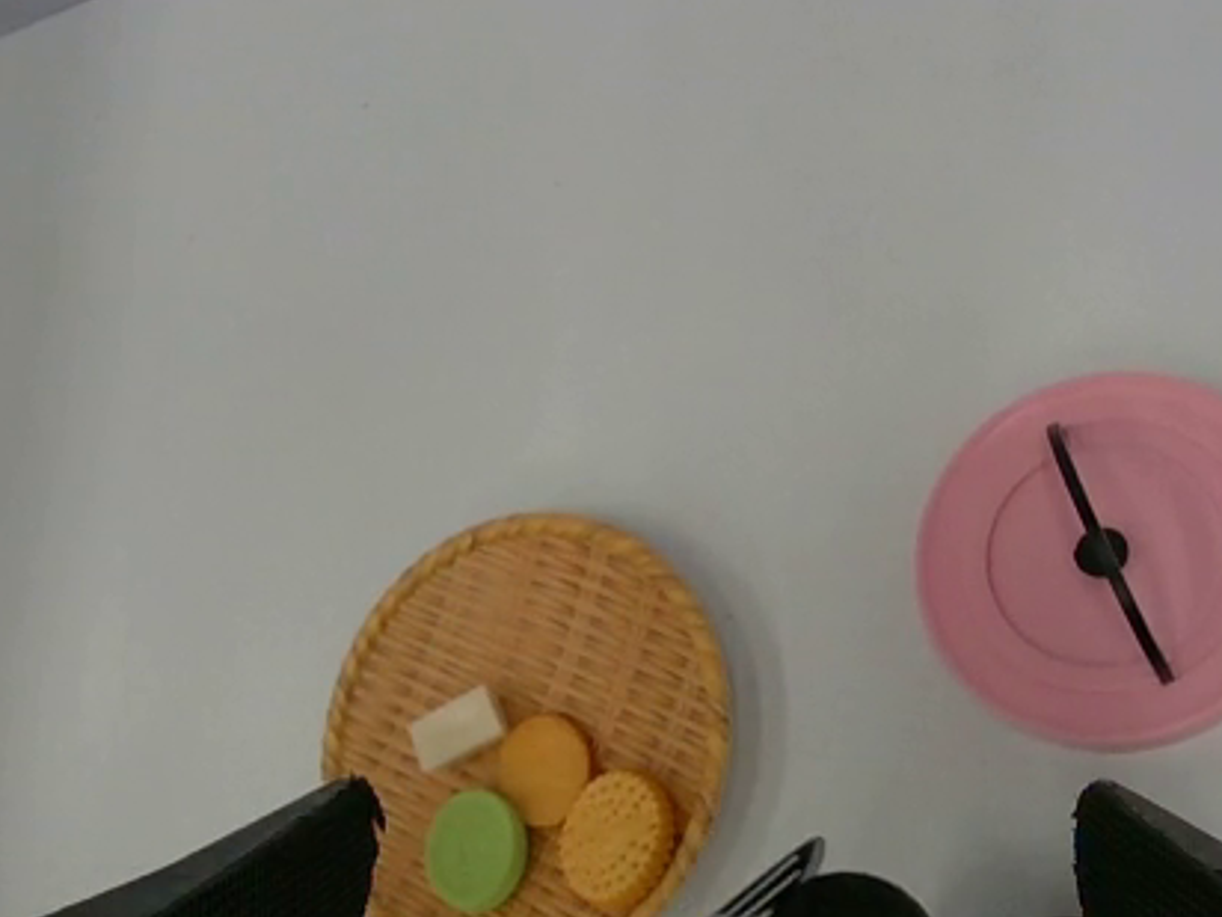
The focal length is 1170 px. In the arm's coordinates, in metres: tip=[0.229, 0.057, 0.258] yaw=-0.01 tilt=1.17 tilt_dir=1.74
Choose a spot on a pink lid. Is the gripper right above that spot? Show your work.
Pink lid: pixel (1181, 476)
Spot straight below the gripper: (1029, 886)
Offset right in the picture ~ 0.059 m
Offset up in the picture ~ 0.127 m
Picture right, in the arm's axes = (cos(yaw), sin(yaw)) = (cos(-0.01), sin(-0.01)) = (1.000, -0.010)
Picture up, in the arm's axes = (-sin(yaw), cos(yaw)) = (0.010, 1.000)
Move = offset right * picture right + offset up * picture up = 0.059 * (1.000, -0.010) + 0.127 * (0.010, 1.000) = (0.060, 0.126) m
New position = tip + move = (0.229, 0.057) + (0.060, 0.126) = (0.289, 0.183) m
Length of the move = sqrt(0.060**2 + 0.126**2) = 0.140 m
Lined up (within 0.02 m)? 0.140 >= 0.02, so no
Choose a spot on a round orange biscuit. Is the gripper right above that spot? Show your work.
Round orange biscuit: pixel (615, 835)
Spot straight below the gripper: (1029, 886)
Offset right in the picture ~ -0.135 m
Offset up in the picture ~ 0.019 m
Picture right, in the arm's axes = (cos(yaw), sin(yaw)) = (cos(-0.01), sin(-0.01)) = (1.000, -0.010)
Picture up, in the arm's axes = (-sin(yaw), cos(yaw)) = (0.010, 1.000)
Move = offset right * picture right + offset up * picture up = -0.135 * (1.000, -0.010) + 0.019 * (0.010, 1.000) = (-0.135, 0.020) m
New position = tip + move = (0.229, 0.057) + (-0.135, 0.020) = (0.094, 0.077) m
Length of the move = sqrt((-0.135)**2 + 0.020**2) = 0.136 m
Lined up (within 0.02 m)? 0.136 >= 0.02, so no
